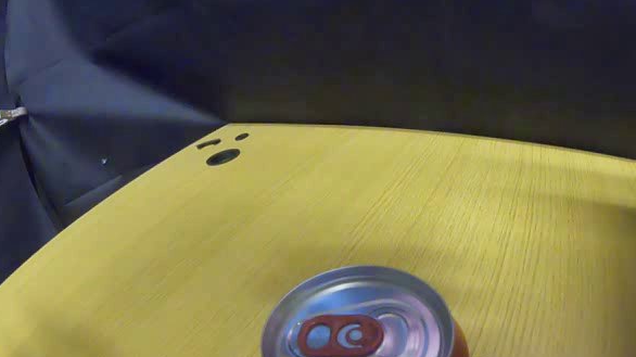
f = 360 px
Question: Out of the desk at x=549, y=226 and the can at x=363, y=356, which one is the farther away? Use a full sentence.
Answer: Between the desk at x=549, y=226 and the can at x=363, y=356, the one lying at greater depth is the desk.

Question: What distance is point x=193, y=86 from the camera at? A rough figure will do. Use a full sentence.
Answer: Seen from the camera, point x=193, y=86 lies at a depth of 58 cm.

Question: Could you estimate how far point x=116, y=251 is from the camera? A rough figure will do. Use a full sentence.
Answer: The distance between the lens and point x=116, y=251 is 34 cm.

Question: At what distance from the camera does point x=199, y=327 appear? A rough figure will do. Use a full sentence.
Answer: The camera is separated from point x=199, y=327 by 22 cm.

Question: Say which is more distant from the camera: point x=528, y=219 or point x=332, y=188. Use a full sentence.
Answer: Comparing how far point x=528, y=219 and point x=332, y=188 are from the camera, the farther is point x=332, y=188.

